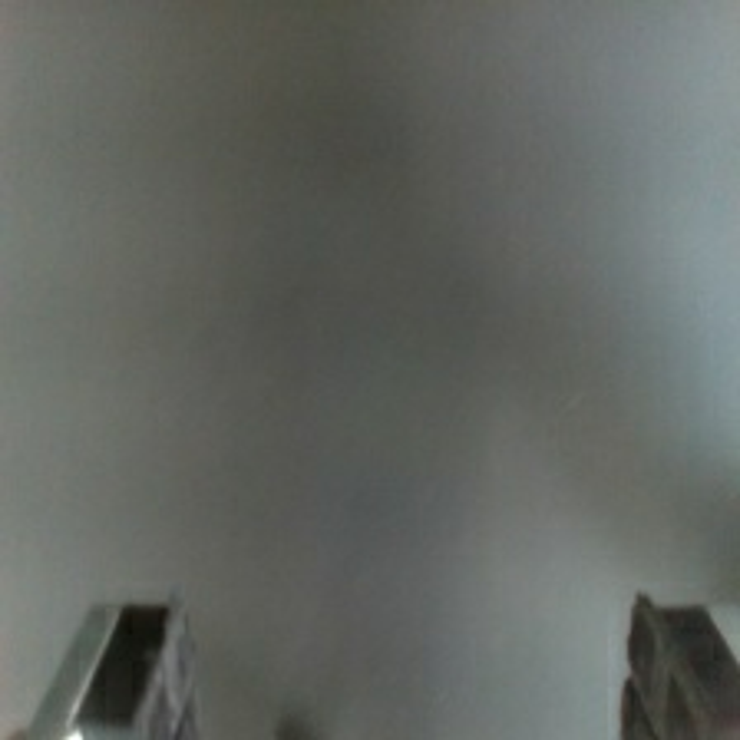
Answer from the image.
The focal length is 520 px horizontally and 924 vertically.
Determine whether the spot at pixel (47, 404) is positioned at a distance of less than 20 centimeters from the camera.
Yes
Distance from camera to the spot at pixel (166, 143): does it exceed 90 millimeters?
Yes
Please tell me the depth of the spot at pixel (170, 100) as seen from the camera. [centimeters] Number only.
13.8
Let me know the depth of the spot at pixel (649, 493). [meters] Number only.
0.144
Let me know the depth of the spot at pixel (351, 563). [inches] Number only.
5.9
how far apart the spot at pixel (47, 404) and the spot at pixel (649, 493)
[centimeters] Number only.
17.0
